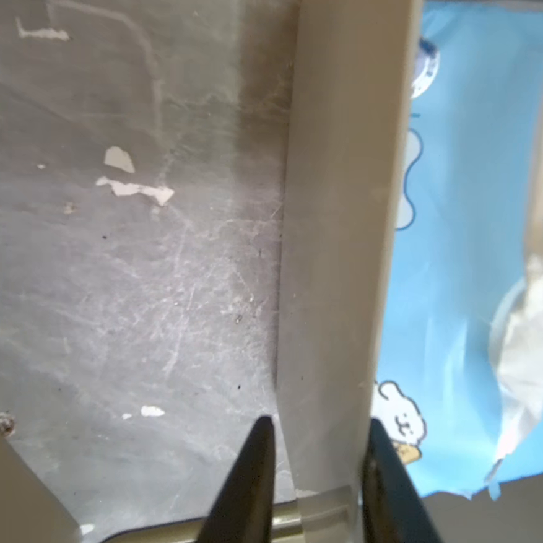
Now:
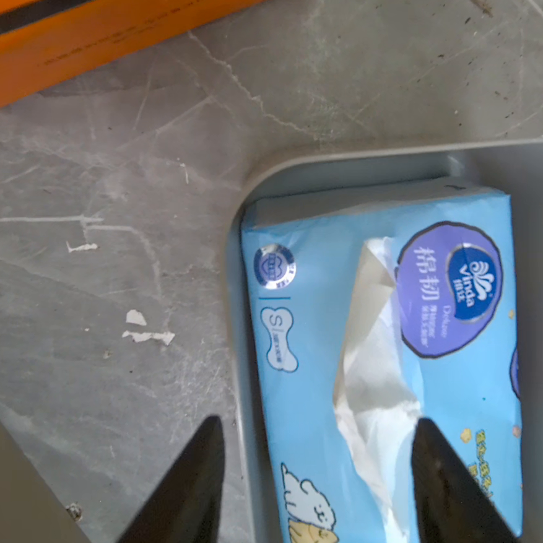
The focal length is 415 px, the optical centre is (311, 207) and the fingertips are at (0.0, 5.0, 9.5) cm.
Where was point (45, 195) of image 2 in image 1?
out of view
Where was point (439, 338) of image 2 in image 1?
out of view
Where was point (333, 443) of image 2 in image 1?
[442, 328]
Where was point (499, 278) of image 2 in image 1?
out of view
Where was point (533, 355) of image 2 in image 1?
out of view
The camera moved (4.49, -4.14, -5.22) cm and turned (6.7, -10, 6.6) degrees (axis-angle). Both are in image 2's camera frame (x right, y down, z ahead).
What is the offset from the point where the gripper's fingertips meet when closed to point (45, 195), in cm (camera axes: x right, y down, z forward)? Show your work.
In image 1: out of view, so can't triangulate
Depth by eye ≈ 18.3 cm
Right of the camera = (x - centre x) × depth / focal length = (45 - 311) × 18.3 / 415 = -11.7 cm
Down from the camera = (y - centre y) × depth / focal length = (195 - 207) × 18.3 / 415 = -0.5 cm
Offset = (right, down, depth) - fingertips = (-11.7, -0.5, 18.3) - (0.0, 5.0, 9.5) = (-11.7, -5.5, 8.8) cm
If I closed now, would that point be between the fingertips? no
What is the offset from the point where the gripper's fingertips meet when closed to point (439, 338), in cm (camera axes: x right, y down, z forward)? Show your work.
In image 1: out of view, so can't triangulate
Depth by eye ≈ 14.5 cm
Right of the camera ≈ 4.5 cm
Down from the camera ≈ 4.3 cm
Offset = (right, down, depth) - fingertips = (4.5, 4.3, 14.5) - (0.0, 5.0, 9.5) = (4.5, -0.7, 5.0) cm
If I closed now, would that point be between the fingertips? no
